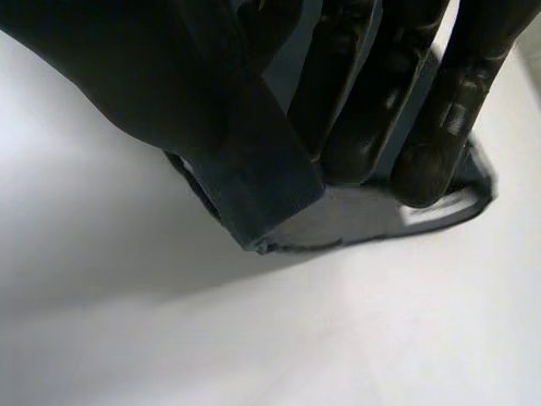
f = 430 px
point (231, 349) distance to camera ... 9.1 in.
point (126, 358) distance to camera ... 7.9 in.
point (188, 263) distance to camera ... 9.2 in.
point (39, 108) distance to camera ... 8.4 in.
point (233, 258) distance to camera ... 9.8 in.
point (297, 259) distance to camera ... 10.8 in.
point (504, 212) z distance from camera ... 18.3 in.
